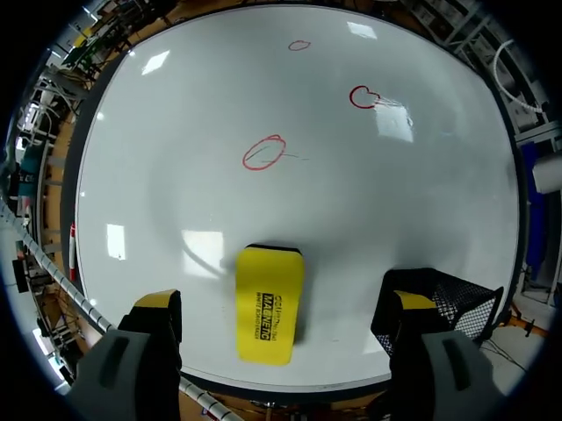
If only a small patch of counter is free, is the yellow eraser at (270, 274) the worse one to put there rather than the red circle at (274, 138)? yes
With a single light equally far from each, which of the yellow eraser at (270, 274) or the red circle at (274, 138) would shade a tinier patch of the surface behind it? the red circle
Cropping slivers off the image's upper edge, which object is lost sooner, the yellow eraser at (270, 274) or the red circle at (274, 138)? the red circle
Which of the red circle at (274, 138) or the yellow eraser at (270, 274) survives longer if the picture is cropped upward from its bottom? the red circle
